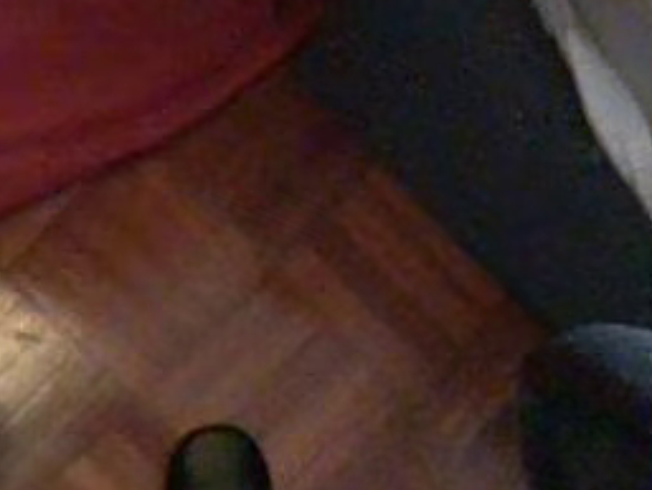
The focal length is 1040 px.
What's the range from the camera to point (338,229) in cm?
~68.7 cm
Based on this photo, what's the distance between point (635,74) and point (59,100) in cm?
~27.2 cm
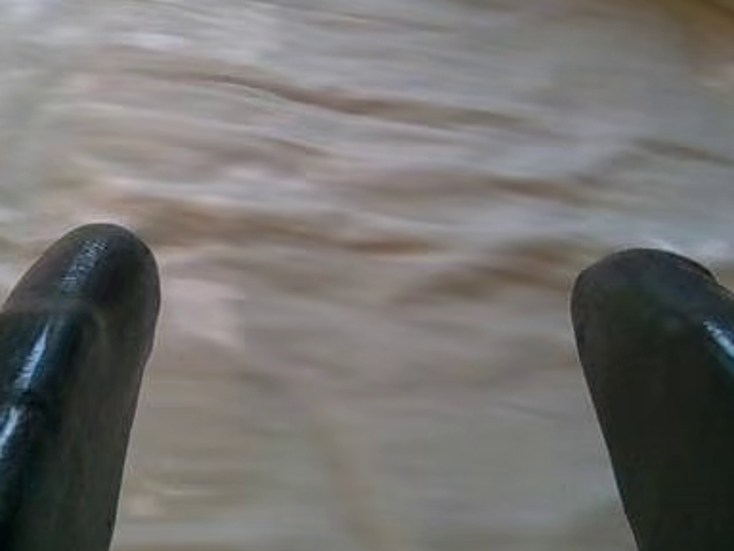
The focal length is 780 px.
What's the range from the camera to point (287,58) in cm?
~45.8 cm
Based on this photo, what's the distance between point (285,238) and point (148,79) in cm?
~13.2 cm
